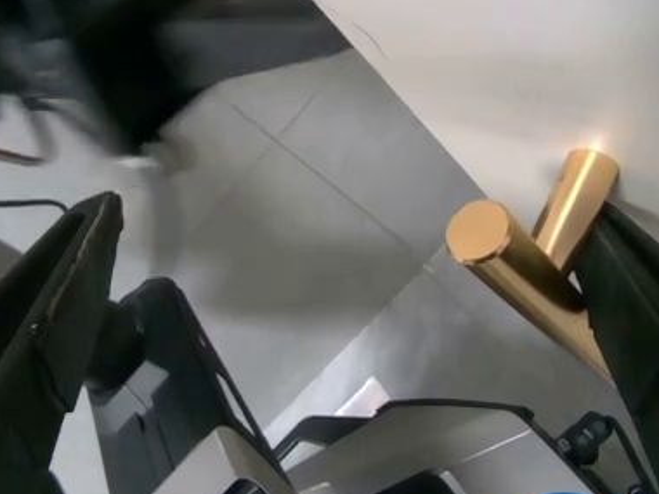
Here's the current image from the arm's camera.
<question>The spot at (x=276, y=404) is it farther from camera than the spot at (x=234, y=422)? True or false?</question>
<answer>True</answer>
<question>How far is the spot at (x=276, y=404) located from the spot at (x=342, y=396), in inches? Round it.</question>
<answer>5</answer>
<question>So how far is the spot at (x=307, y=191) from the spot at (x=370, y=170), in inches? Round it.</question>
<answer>4</answer>
